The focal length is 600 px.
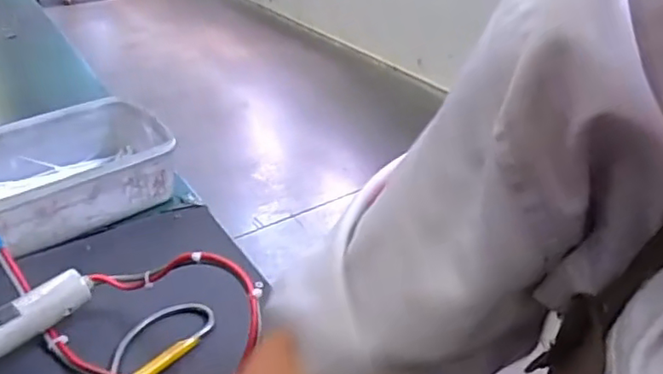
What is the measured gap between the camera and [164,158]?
0.579m

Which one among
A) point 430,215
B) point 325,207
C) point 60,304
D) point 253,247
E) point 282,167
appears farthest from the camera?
point 282,167

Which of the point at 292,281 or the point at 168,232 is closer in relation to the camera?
the point at 292,281

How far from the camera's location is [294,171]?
2109mm

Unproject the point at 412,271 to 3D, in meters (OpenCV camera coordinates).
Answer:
(0.030, 0.032, 0.233)

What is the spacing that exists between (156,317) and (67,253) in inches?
5.11

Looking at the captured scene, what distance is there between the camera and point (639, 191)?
18.6cm

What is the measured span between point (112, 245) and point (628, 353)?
464mm

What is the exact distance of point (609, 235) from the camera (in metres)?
0.206

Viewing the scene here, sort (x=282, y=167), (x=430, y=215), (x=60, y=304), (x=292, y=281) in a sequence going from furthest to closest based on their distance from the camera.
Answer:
1. (x=282, y=167)
2. (x=60, y=304)
3. (x=292, y=281)
4. (x=430, y=215)

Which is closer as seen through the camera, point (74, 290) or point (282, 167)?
point (74, 290)

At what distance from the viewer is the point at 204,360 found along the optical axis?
437 mm

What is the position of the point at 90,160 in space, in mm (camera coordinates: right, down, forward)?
(-275, -30, 668)

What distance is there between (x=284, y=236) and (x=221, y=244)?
1.172 meters

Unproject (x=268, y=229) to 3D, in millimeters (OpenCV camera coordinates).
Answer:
(-191, 126, 1788)

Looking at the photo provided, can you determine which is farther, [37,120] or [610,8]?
[37,120]

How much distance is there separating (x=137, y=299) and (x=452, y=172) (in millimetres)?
336

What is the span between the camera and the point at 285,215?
187.3 cm

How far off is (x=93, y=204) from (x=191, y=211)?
0.094m

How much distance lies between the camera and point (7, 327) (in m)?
0.408

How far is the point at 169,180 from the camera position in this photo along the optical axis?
1.968 ft

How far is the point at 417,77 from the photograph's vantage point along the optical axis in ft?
9.131

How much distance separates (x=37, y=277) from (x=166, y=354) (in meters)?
0.161
